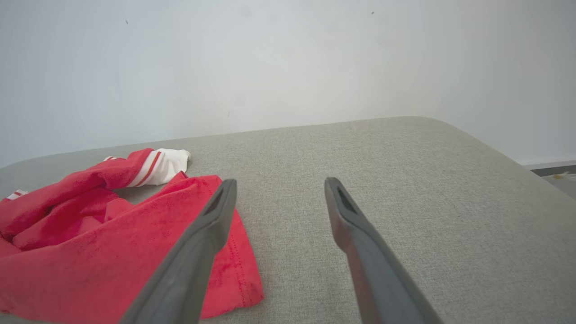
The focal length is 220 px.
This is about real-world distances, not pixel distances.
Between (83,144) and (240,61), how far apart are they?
0.538 meters

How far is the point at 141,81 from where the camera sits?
1.810 feet

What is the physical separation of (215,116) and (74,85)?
1.232 ft

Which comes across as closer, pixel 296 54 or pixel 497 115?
pixel 296 54

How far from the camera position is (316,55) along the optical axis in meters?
0.531

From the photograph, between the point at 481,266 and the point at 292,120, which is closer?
the point at 481,266

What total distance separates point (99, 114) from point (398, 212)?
2.526 feet

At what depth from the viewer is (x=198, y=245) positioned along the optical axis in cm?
7.2

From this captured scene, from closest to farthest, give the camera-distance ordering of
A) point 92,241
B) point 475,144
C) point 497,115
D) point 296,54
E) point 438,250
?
point 92,241 → point 438,250 → point 475,144 → point 296,54 → point 497,115

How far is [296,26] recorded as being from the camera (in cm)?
49.9

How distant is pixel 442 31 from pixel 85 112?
3.128ft

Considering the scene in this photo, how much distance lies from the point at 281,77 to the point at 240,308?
53.1 centimetres

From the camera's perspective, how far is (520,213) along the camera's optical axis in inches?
8.38

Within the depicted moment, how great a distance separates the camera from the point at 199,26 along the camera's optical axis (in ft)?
1.625

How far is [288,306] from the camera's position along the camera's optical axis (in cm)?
16.5

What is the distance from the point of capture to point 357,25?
19.65 inches

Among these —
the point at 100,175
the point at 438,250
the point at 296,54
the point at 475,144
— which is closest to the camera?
the point at 438,250

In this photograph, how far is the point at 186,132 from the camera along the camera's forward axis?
623 mm

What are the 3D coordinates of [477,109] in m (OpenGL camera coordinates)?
(0.527, 0.200, -0.593)

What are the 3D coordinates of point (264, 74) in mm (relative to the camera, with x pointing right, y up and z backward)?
(-62, 267, -551)

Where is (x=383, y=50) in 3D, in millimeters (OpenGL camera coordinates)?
(230, 319, -525)

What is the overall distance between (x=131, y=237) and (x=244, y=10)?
534 millimetres

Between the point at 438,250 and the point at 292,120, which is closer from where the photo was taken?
the point at 438,250
